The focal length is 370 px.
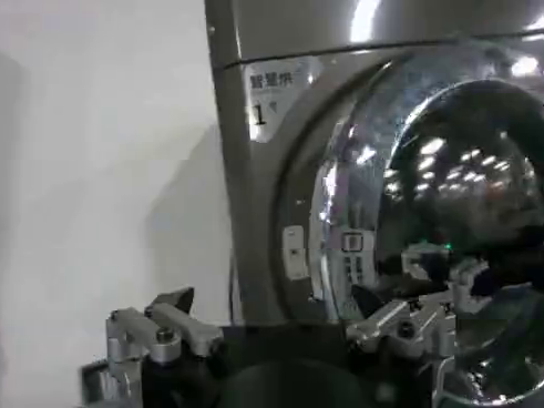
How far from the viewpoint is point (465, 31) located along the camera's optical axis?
620 mm

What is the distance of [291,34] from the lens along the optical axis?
0.589 meters

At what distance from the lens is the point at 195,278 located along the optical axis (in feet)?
4.055

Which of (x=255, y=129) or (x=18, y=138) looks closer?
(x=255, y=129)

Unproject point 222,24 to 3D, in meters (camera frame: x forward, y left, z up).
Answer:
(0.600, 0.082, 0.294)

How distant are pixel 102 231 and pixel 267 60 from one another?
907mm

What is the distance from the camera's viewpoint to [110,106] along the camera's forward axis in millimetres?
1246

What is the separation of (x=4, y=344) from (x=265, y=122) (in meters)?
1.201

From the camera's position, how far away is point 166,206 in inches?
48.97

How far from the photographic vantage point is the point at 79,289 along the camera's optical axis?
3.929ft

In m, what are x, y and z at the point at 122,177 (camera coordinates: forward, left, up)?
(1.234, 0.513, 0.089)

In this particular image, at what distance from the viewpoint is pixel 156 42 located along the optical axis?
4.191 feet

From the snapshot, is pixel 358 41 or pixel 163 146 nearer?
pixel 358 41

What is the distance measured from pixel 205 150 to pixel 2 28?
81.3cm

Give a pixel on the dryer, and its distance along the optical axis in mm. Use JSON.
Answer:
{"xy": [403, 28], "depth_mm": 603}

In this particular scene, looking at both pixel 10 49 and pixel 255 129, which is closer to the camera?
pixel 255 129

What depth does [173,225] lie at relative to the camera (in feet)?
4.069

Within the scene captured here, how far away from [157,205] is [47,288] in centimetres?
45.8
